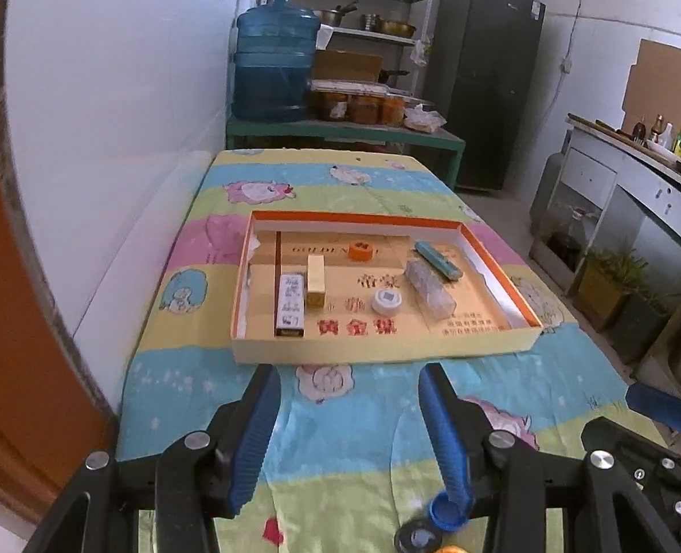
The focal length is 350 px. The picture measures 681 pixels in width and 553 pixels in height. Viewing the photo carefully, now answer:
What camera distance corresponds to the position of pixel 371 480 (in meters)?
0.214

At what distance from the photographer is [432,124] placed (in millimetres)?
1129

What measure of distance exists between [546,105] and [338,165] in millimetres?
2044

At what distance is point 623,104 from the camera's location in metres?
1.289

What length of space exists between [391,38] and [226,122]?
144.3cm

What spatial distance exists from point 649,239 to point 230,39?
1827 millimetres

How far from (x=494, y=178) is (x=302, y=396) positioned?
2.439 m

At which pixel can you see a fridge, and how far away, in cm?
(488, 81), 181.9 cm

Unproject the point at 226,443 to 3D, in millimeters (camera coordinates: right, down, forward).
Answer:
(-28, 41, 76)

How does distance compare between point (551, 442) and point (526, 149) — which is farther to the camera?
point (526, 149)

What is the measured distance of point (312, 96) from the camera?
1065 millimetres

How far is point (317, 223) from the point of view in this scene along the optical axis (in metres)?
0.466

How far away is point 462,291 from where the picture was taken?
0.402 m

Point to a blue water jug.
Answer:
[273,64]

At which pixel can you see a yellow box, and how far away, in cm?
[316, 282], 35.3 cm

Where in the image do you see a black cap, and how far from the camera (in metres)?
(417,540), 0.169 metres

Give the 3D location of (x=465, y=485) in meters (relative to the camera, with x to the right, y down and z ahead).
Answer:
(0.027, 0.046, 0.064)

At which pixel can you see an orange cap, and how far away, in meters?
(362,250), 0.424 meters

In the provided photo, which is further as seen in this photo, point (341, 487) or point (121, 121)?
point (121, 121)

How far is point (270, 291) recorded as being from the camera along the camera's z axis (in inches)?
14.12

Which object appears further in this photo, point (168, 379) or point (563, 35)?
point (563, 35)

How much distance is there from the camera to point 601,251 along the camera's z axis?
47.75 inches

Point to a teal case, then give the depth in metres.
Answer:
(438, 260), 0.428 metres
